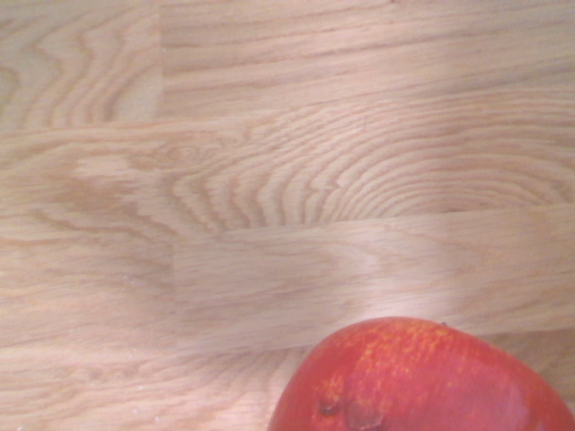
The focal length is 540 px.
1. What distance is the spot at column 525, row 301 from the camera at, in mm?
209 millimeters
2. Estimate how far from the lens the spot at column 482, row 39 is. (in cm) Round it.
21 centimeters
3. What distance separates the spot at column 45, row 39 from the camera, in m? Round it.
0.22 meters
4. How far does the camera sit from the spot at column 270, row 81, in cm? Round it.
22 centimeters
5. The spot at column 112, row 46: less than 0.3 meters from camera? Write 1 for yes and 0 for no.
1
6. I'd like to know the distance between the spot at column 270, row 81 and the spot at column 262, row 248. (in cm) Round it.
7 centimeters
